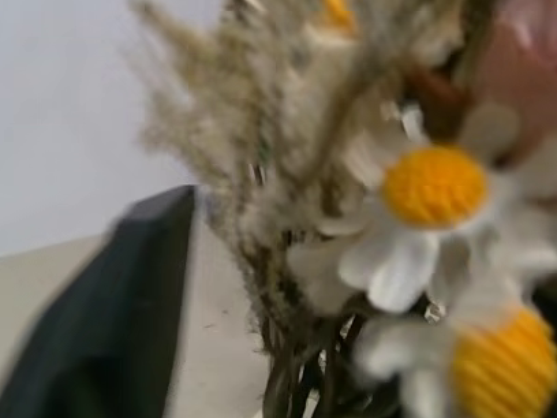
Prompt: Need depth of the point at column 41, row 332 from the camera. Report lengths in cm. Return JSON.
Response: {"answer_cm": 6.7}

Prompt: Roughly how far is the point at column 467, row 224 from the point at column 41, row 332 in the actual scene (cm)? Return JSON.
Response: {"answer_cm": 5.8}

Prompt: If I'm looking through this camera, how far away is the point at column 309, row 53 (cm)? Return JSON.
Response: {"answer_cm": 7.8}

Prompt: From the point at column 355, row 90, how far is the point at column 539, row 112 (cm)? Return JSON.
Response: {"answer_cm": 2.6}

